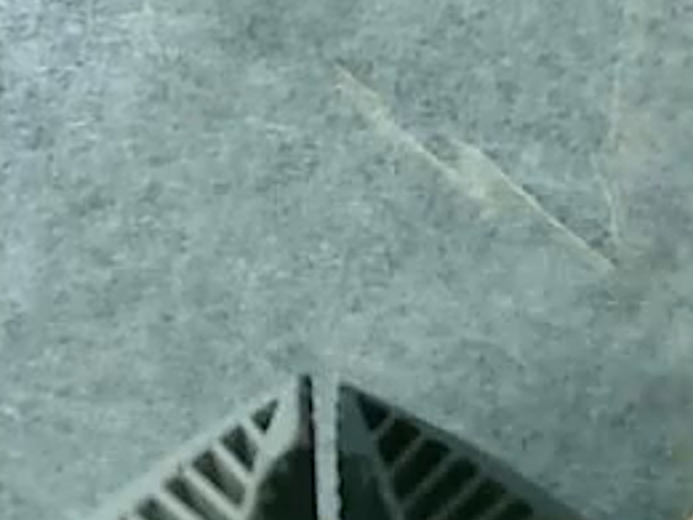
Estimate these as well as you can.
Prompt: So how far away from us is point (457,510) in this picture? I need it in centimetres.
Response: Close to 10.6 centimetres.

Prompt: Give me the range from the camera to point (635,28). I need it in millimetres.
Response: Close to 142 millimetres.

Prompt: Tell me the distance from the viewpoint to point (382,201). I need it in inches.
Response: I'd estimate 5.7 inches.

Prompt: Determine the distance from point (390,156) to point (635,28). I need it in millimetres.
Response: approx 33 millimetres

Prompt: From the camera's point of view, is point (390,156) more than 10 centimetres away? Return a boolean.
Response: true

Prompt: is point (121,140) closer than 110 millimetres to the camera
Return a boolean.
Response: false

